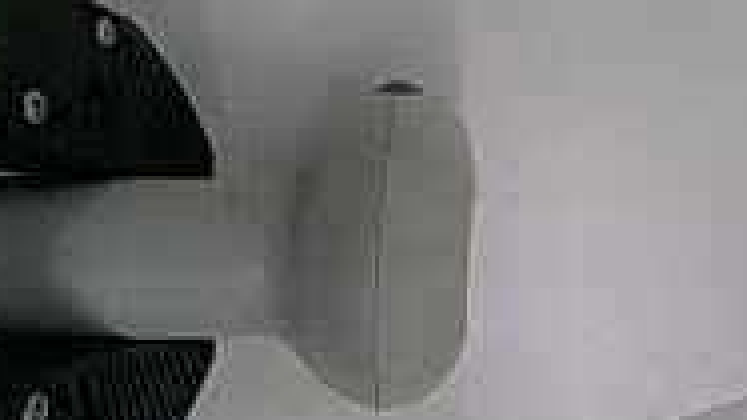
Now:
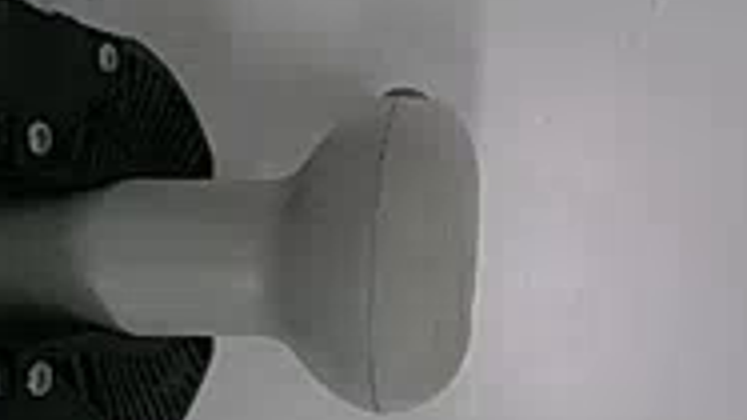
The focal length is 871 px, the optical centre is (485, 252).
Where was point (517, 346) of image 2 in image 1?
[688, 246]
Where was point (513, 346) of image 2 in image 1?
[685, 246]
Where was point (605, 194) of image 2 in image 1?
out of view
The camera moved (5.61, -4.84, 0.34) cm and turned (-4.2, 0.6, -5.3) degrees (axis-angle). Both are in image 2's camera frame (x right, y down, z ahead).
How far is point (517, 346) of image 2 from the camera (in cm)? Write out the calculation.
Same point in image 1: (688, 246)
Lens distortion: small
Corrected for the turn = (688, 246) rotated by (4.2, -0.6, 5.3) degrees = (682, 201)
Shift in x = 682 - 517 = 165 px
Pixels from centre = 682 - 485 = 197 px
Depth = (focal length × move right - pixels from centre × move ahead) / shift = (871 × 5.61 - 197 × 0.34) / 165 = (4886.31 - 66.98) / 165 = 4819.33 / 165 = 29.2 cm
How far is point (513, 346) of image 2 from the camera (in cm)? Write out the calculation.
Same point in image 1: (685, 246)
Lens distortion: small
Corrected for the turn = (685, 246) rotated by (4.2, -0.6, 5.3) degrees = (679, 200)
Shift in x = 679 - 513 = 166 px
Pixels from centre = 679 - 485 = 194 px
Depth = (focal length × move right - pixels from centre × move ahead) / shift = (871 × 5.61 - 194 × 0.34) / 166 = (4886.31 - 65.96) / 166 = 4820.35 / 166 = 29.0 cm
